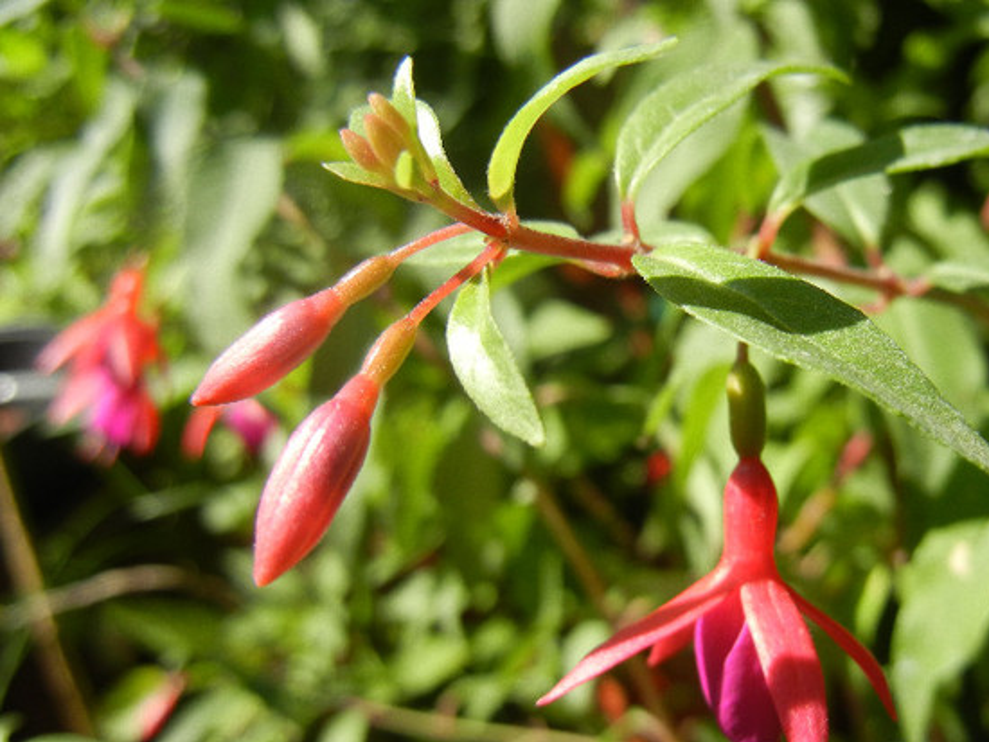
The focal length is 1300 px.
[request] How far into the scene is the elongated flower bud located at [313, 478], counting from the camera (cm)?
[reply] approximately 13.9 cm
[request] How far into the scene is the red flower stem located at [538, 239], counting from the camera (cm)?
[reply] approximately 14.9 cm
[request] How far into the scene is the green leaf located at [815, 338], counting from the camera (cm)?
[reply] approximately 13.2 cm
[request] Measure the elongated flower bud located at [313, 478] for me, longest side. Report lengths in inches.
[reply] approximately 1.0 in
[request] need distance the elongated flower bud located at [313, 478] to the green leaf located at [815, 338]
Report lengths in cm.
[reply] approximately 5.5 cm
